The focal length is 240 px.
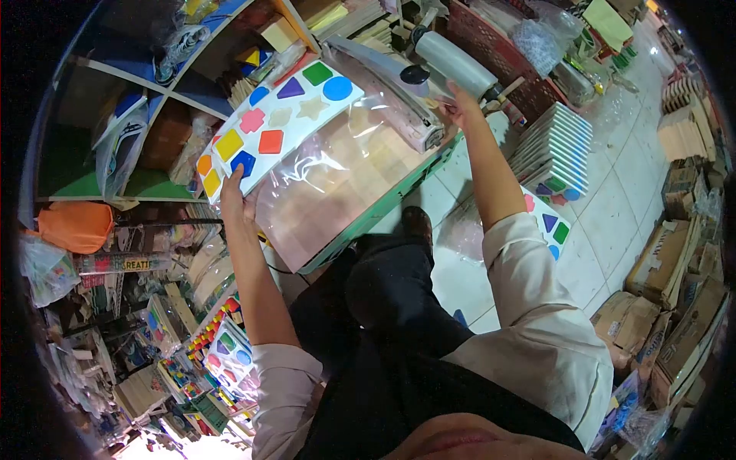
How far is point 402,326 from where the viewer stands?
35.7 centimetres

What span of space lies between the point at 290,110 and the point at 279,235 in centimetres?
33.6

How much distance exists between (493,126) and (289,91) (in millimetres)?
747

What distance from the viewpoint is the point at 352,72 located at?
1.572 ft

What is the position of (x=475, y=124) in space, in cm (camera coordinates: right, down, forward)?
(18.4, -20.4, 38.5)

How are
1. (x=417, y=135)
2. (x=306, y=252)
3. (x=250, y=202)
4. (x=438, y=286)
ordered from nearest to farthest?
(x=250, y=202), (x=417, y=135), (x=306, y=252), (x=438, y=286)

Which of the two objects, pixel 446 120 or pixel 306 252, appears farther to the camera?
pixel 306 252

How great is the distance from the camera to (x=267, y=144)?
0.372 metres

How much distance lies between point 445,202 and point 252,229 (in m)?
0.682

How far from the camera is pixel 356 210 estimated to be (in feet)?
1.878

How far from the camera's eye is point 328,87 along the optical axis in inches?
14.98

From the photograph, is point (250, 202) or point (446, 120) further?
point (446, 120)

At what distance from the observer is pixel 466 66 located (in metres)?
0.573

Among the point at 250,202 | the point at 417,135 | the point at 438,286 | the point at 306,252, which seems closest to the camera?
the point at 250,202

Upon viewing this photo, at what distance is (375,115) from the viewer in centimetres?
54.1

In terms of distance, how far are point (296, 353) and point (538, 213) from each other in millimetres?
695

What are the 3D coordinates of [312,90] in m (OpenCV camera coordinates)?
(-0.129, -0.281, 0.392)

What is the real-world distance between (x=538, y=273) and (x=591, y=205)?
937 millimetres

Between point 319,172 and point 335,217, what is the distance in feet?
0.398

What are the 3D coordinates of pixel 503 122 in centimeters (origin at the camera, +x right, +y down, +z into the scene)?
(49.7, -43.6, 76.6)

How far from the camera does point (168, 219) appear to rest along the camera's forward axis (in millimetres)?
705

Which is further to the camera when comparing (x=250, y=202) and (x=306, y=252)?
(x=306, y=252)

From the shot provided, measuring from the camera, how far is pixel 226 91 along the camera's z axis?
0.523 metres
